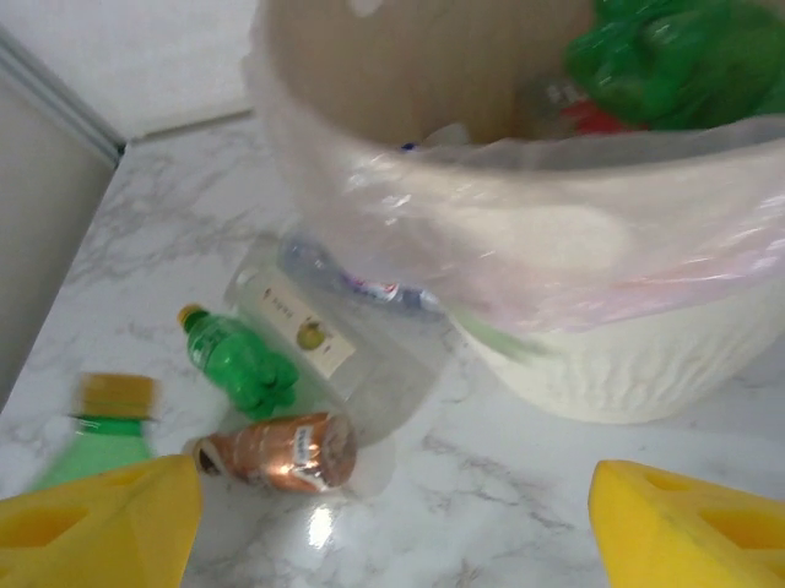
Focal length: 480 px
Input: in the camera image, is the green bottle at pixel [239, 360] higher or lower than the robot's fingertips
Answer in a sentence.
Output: In the camera image, the green bottle at pixel [239, 360] appears higher than the robot's fingertips.
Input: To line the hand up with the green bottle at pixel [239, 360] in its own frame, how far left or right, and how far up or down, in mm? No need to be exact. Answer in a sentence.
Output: The in-plane displacement from the gripper axis to the green bottle at pixel [239, 360] amounts to 137 mm to the left and 154 mm down.
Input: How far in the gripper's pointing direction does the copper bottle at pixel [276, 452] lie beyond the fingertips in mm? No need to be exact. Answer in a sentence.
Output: I'd say 213 mm.
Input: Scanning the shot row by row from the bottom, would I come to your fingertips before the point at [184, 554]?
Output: No.
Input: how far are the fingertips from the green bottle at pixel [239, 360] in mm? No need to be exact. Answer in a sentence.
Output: It measures 356 mm.
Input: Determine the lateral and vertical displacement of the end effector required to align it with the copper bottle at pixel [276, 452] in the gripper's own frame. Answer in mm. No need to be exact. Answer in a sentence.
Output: It's 91 mm to the left and 188 mm down in the gripper's frame.
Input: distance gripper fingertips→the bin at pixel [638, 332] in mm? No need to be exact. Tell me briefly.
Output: Approximately 131 mm.
